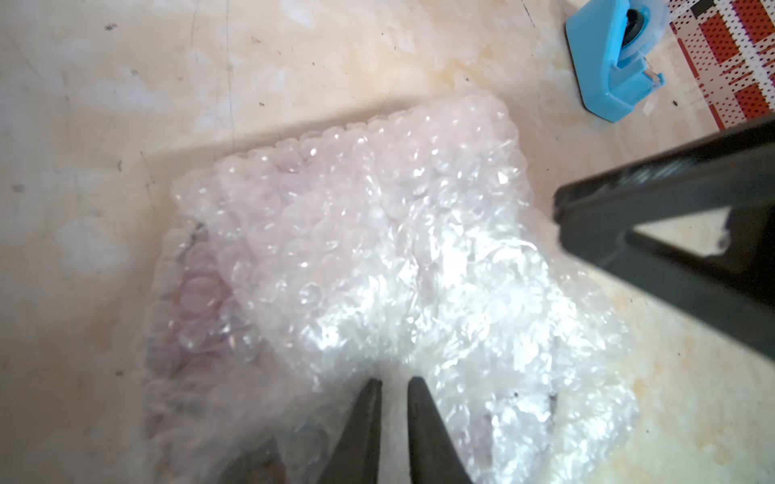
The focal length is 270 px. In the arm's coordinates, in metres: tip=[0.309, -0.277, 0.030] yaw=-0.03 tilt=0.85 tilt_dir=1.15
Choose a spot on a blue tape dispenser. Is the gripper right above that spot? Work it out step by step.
Blue tape dispenser: pixel (612, 59)
Spot straight below the gripper: (389, 392)
Gap right in the image ≈ 0.201 m
Gap up in the image ≈ 0.223 m
Image right, in the arm's axes = (cos(yaw), sin(yaw)) = (cos(-0.03), sin(-0.03)) = (1.000, -0.030)
Image up, in the arm's axes = (-sin(yaw), cos(yaw)) = (0.030, 1.000)
Move = gap right · image right + gap up · image up = 0.201 · (1.000, -0.030) + 0.223 · (0.030, 1.000) = (0.208, 0.217) m
Goal = tip + move = (0.309, -0.277) + (0.208, 0.217) = (0.517, -0.060) m
Length of the move = √(0.208² + 0.217²) = 0.301 m
Lined up (within 0.02 m)? 0.301 ≥ 0.02, so no
